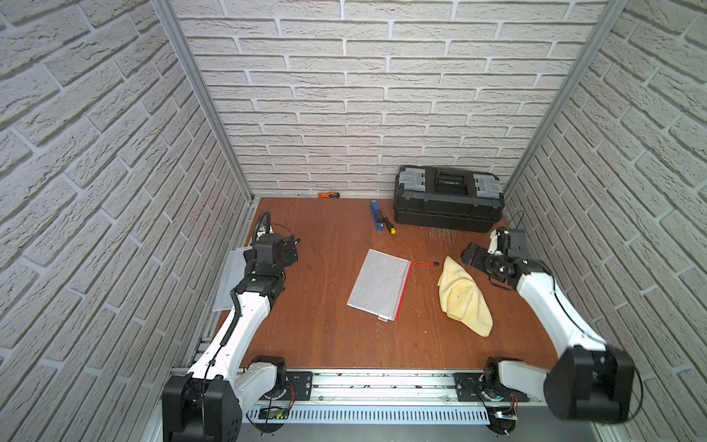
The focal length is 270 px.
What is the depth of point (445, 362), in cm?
80.3
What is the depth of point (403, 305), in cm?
91.4
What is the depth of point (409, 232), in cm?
110.8
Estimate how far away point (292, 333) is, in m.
0.851
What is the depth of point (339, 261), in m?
1.022
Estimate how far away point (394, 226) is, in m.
1.125
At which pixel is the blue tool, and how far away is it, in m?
(378, 218), 1.089 m
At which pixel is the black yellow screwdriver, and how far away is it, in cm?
(389, 225), 111.4 cm
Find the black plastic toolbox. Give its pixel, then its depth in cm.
(443, 200), 99.6 cm
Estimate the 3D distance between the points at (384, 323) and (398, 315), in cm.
5.3
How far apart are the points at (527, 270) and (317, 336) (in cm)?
62.6
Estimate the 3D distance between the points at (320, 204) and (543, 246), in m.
0.909
